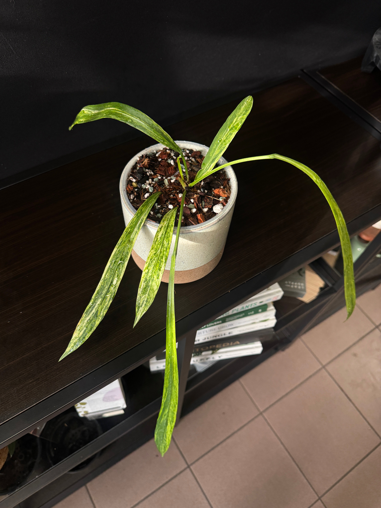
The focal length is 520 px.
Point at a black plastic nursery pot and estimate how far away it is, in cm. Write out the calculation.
Location: (69, 437)
Endpoints: (45, 450), (97, 422)
Span in pixels = sqrt((97 - 45)^2 + (450 - 422)^2) = 59 px
Actual span ≈ 9.7 cm
Distance from the camera = focal length * actual span / span in pixels = 520 * 9.7 / 59 = 85.5 cm
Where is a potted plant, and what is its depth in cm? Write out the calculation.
Location: (166, 235)
Endpoints: (161, 454), (245, 98)
Span in pixels = sqrt((245 - 161)^2 + (454 - 98)^2) = 366 px
Actual span ≈ 39.6 cm
Distance from the camera = focal length * actual span / span in pixels = 520 * 39.6 / 366 = 56.3 cm
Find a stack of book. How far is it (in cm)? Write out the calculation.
Location: (233, 332)
Endpoints: (151, 371), (282, 294)
Span in pixels = sqrt((282 - 151)^2 + (371 - 294)^2) = 152 px
Actual span ≈ 27.3 cm
Distance from the camera = focal length * actual span / span in pixels = 520 * 27.3 / 152 = 93.4 cm
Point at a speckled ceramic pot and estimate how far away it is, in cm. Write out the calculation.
Location: (191, 236)
Endpoints: (149, 146), (203, 276)
Span in pixels = sqrt((203 - 149)^2 + (276 - 146)^2) = 141 px
Actual span ≈ 16.4 cm
Distance from the camera = focal length * actual span / span in pixels = 520 * 16.4 / 141 = 60.5 cm
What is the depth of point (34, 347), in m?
0.610
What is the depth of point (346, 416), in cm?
113.6
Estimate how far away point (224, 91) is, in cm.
88.0
